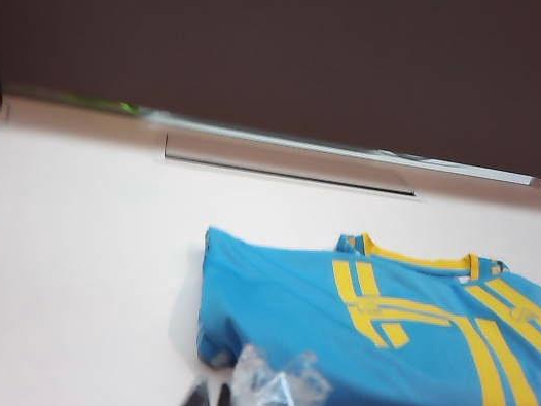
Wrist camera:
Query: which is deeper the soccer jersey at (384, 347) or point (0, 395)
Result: the soccer jersey at (384, 347)
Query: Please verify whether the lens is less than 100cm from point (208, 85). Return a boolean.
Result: true
